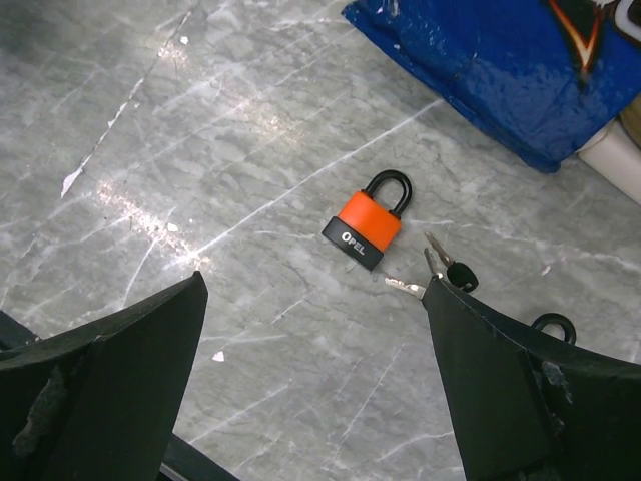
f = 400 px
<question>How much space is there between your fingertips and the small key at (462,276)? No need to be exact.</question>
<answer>18 cm.</answer>
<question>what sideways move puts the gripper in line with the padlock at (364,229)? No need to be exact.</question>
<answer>3 cm right.</answer>
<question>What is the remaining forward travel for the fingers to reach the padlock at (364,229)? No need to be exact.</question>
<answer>10 cm.</answer>
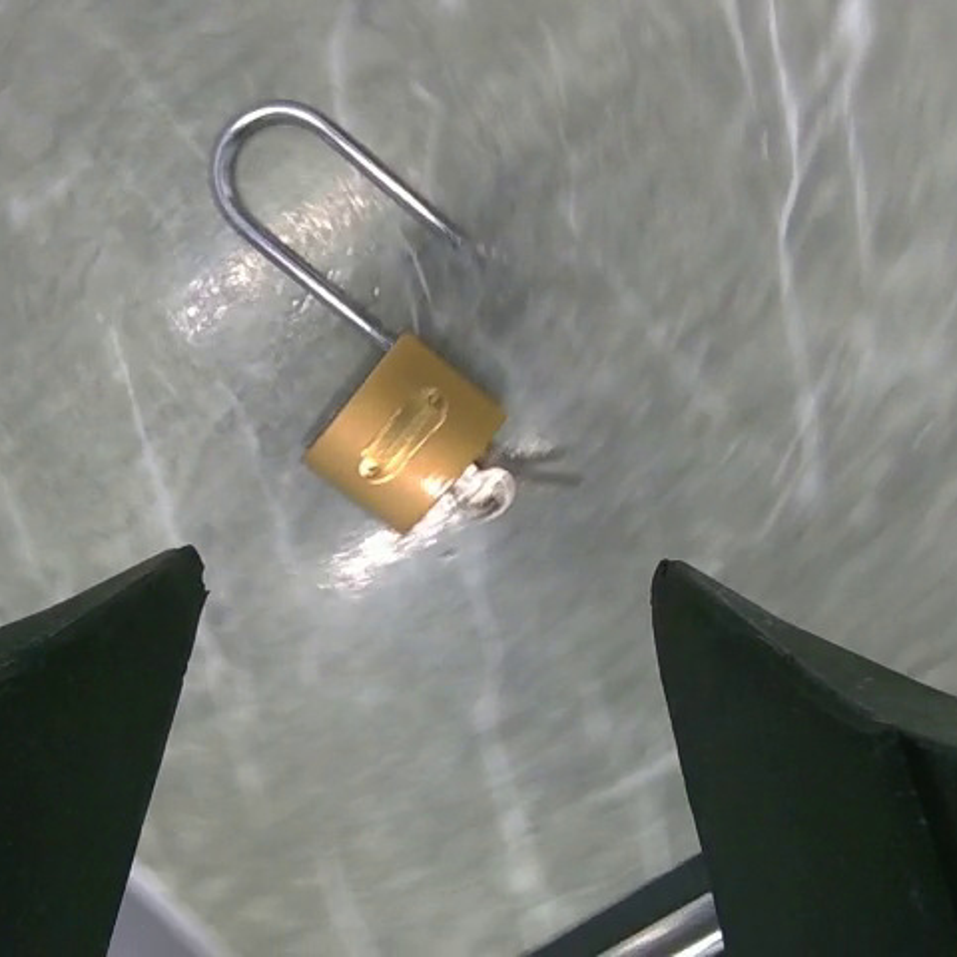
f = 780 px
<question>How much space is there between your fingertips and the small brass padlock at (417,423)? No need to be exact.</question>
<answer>12 cm.</answer>
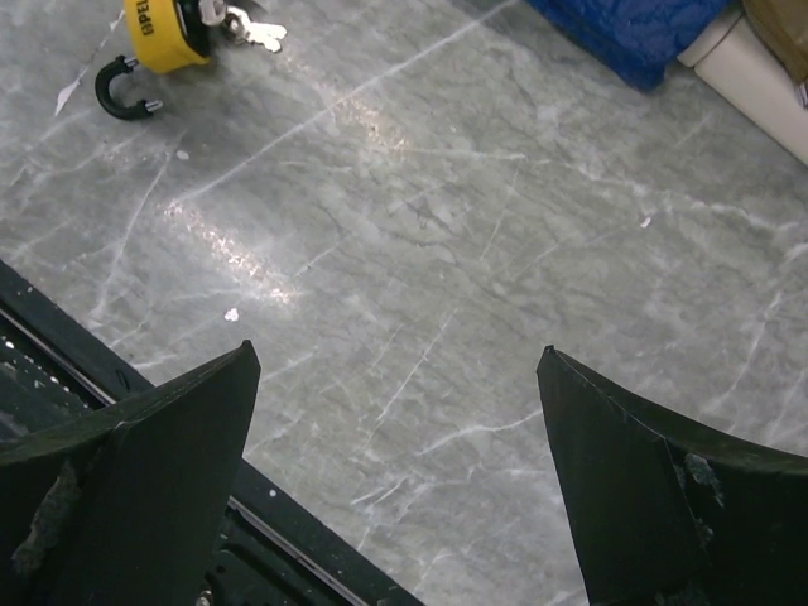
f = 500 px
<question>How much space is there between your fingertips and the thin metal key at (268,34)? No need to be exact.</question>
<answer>25 cm.</answer>
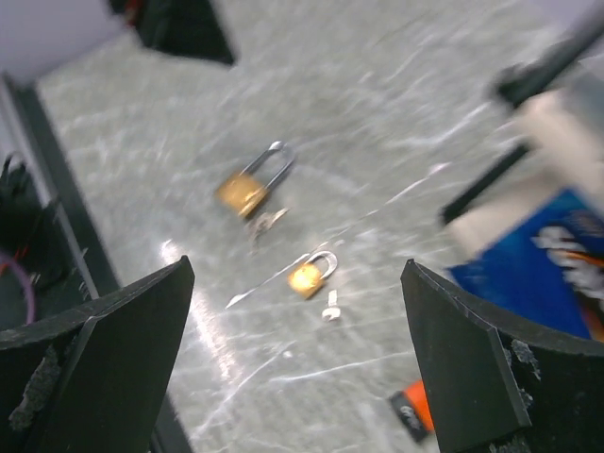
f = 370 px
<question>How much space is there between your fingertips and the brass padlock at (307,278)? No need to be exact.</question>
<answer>28 cm.</answer>
